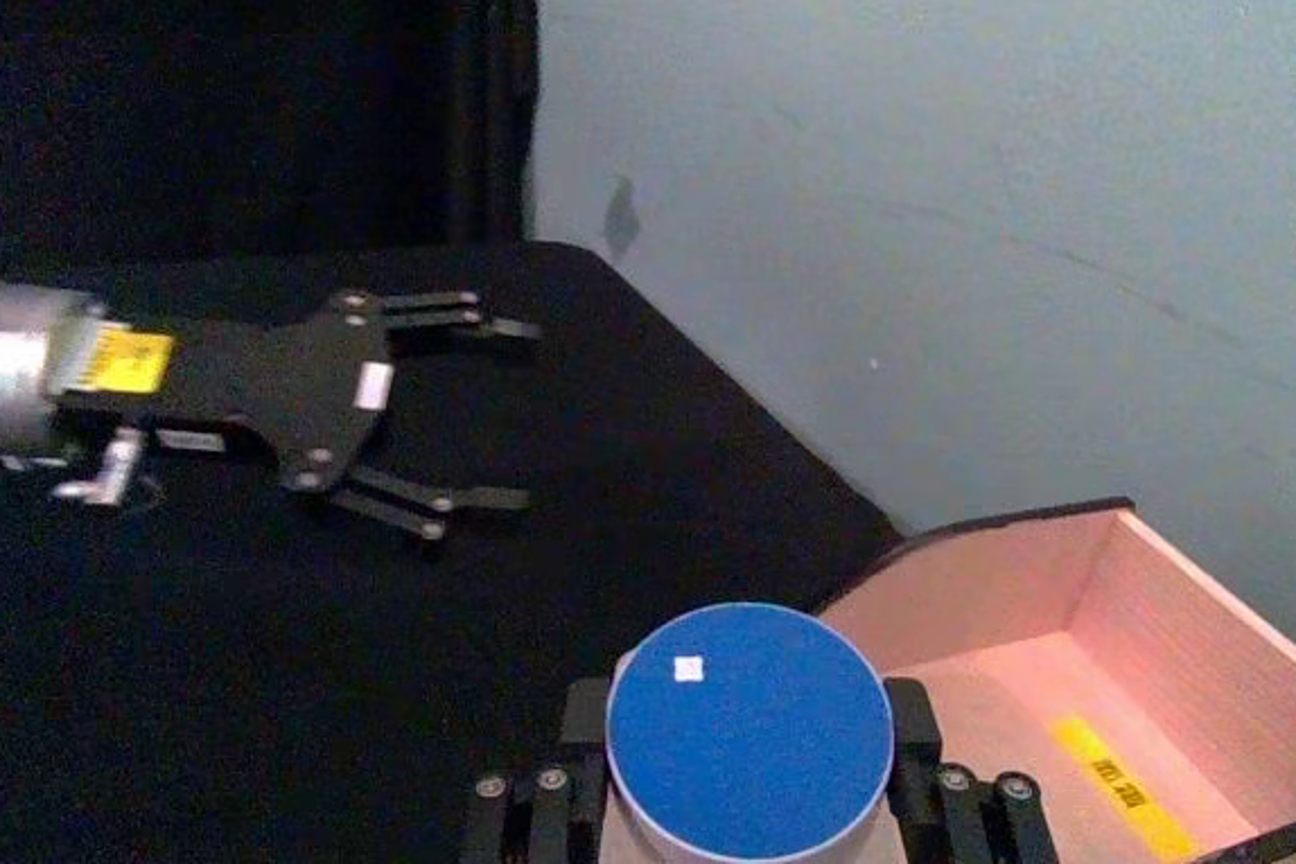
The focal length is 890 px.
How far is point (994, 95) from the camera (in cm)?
40.0
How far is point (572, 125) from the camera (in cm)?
83.7
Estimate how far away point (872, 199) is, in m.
0.485
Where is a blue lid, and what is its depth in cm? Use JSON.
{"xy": [748, 718], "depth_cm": 14.3}
